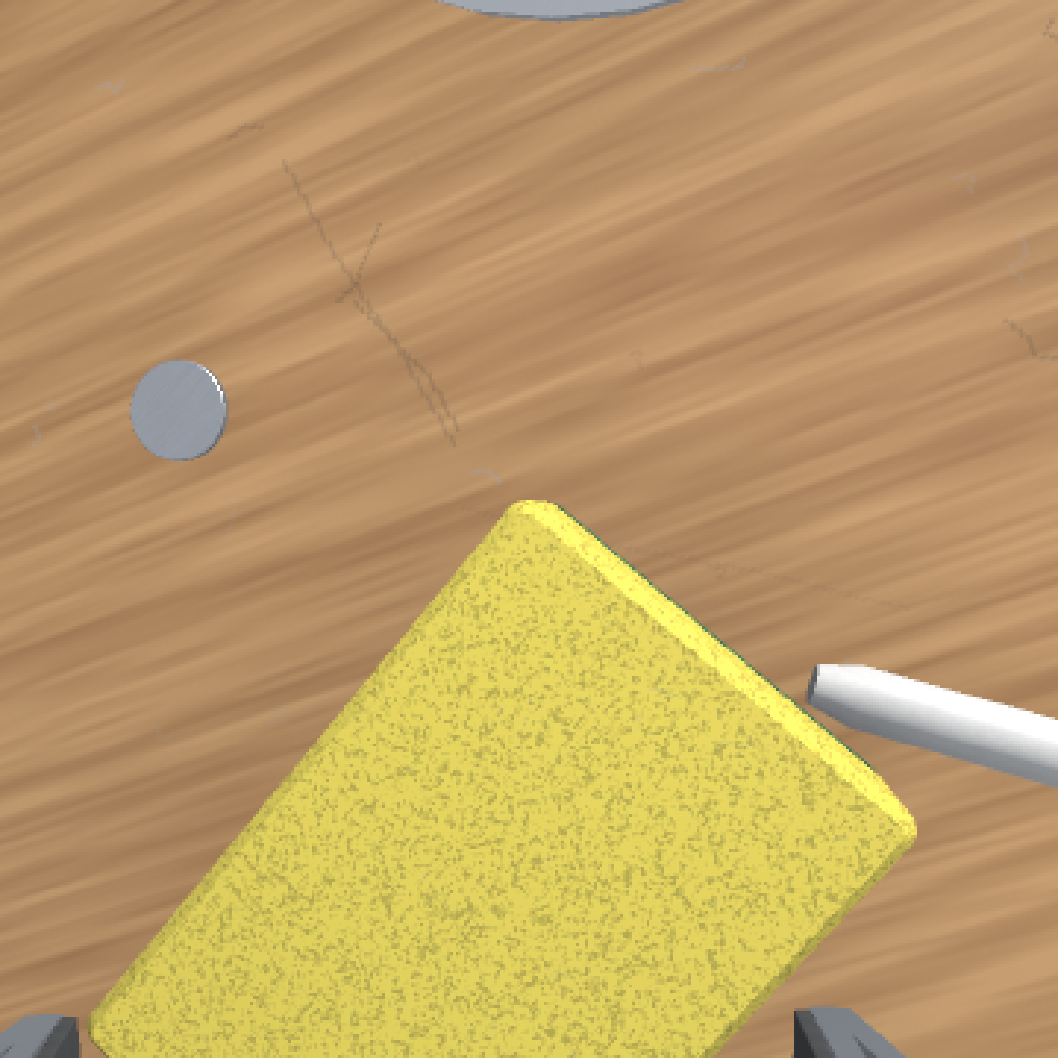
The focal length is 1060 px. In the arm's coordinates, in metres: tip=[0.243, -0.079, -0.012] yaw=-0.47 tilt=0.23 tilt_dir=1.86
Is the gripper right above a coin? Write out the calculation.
Coin: at (180, 409)
Where the gripper would land: (465, 970)
Error right in the image ~ -0.056 m
Error up in the image ~ 0.088 m
Image right, in the arm's axes = (cos(yaw), sin(yaw)) = (cos(-0.47), sin(-0.47)) = (0.892, -0.453)
Image up, in the arm's axes = (-sin(yaw), cos(yaw)) = (0.453, 0.892)
Move = error right * image right + error up * image up = -0.056 * (0.892, -0.453) + 0.088 * (0.453, 0.892) = (-0.010, 0.104) m
Goal = tip + move = (0.243, -0.079) + (-0.010, 0.104) = (0.233, 0.025) m
Length of the move = sqrt((-0.010)**2 + 0.104**2) = 0.104 m
Lined up (within 0.02 m)? 0.104 >= 0.02, so no
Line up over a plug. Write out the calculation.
Plug: at (983, 733)
Where the gripper would land: (465, 970)
Error right in the image ~ 0.078 m
Error up in the image ~ 0.033 m
Image right, in the arm's axes = (cos(yaw), sin(yaw)) = (cos(-0.47), sin(-0.47)) = (0.892, -0.453)
Image up, in the arm's axes = (-sin(yaw), cos(yaw)) = (0.453, 0.892)
Move = error right * image right + error up * image up = 0.078 * (0.892, -0.453) + 0.033 * (0.453, 0.892) = (0.085, -0.006) m
Goal = tip + move = (0.243, -0.079) + (0.085, -0.006) = (0.328, -0.085) m
Length of the move = sqrt(0.085**2 + (-0.006)**2) = 0.085 m
Already lined up (within 0.02 m)? 0.085 >= 0.02, so no
